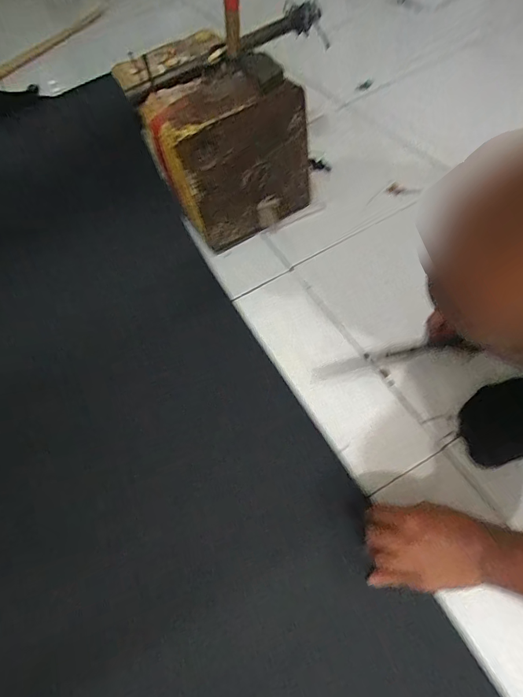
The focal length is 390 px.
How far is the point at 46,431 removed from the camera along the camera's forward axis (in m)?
0.906

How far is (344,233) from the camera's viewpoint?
768 mm

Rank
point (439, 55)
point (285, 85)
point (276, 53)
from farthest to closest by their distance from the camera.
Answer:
point (439, 55)
point (276, 53)
point (285, 85)

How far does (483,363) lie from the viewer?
21.68 inches

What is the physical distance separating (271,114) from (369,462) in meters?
0.564

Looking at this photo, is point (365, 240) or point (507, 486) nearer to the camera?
point (507, 486)

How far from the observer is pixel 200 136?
0.598 m

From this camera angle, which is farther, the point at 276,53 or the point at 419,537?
the point at 276,53

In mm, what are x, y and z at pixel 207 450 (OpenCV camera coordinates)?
(-136, 260, 986)

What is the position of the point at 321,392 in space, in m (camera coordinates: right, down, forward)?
(0.088, 0.064, 0.570)

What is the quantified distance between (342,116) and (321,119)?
0.185 ft

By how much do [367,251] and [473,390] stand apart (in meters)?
0.320

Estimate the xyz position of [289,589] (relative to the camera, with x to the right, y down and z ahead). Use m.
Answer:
(0.052, 0.448, 0.720)

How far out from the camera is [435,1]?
3.797 ft

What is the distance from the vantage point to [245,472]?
99.5 centimetres

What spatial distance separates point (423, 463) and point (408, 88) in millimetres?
1092

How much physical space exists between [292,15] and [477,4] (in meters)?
0.895

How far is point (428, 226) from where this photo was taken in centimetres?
75.9

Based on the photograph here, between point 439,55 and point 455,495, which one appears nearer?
point 455,495

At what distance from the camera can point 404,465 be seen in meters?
0.518

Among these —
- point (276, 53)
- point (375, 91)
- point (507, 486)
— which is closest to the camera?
point (507, 486)

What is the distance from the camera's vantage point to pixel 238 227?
0.753 m

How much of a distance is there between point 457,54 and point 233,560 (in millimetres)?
1607
